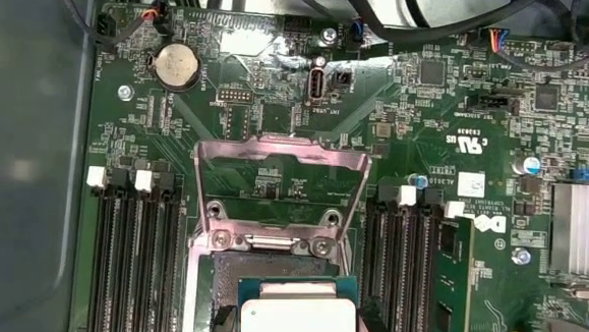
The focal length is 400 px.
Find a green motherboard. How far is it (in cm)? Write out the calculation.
Location: (440, 121)
Edge pixels: (82, 194), (551, 194)
Apparent span = 551 - 82 = 469 px
Physical span: about 22.7 cm
Depth = focal length * physical span / apparent span = 400 * 22.7 / 469 = 19.4 cm
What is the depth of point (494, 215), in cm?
19.6
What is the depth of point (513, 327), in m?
0.193
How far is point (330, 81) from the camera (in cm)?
19.6
